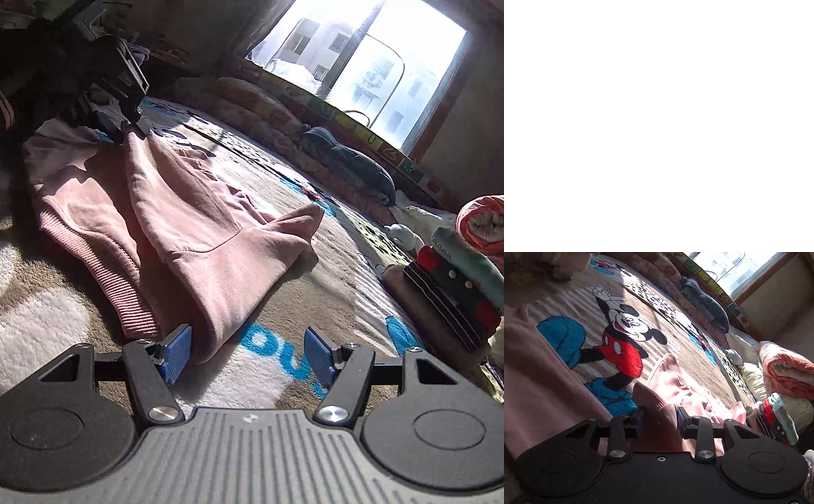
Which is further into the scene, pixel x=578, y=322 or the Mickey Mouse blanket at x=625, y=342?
The Mickey Mouse blanket at x=625, y=342.
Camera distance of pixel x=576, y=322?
0.198 m.
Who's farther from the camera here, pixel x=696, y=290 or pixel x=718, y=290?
Pixel x=718, y=290.
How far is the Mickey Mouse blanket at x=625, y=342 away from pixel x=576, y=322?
0.095 m.
